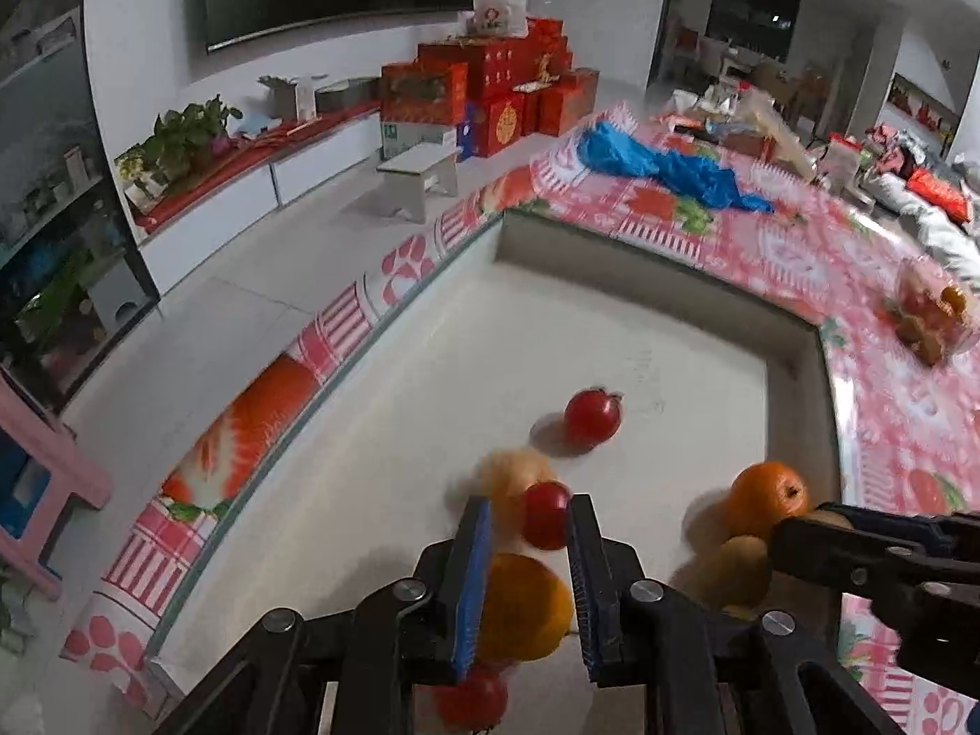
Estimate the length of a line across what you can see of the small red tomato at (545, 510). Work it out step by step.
Real size ≈ 2.3 cm
Edge pixels: (544, 551), (547, 481)
Size in the image = √((547 - 544)² + (551 - 481)²) = 70 px
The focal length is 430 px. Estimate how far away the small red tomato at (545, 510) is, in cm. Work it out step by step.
Distance = focal length × real size / size in the image = 430 × 2.3 / 70 = 14.1 cm
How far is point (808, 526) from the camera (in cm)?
10.9
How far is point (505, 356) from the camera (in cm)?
21.5
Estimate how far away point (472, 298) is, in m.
0.241
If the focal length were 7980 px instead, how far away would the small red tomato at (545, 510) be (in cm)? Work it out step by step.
Distance = focal length × real size / size in the image = 7980 × 2.3 / 70 = 262.2 cm
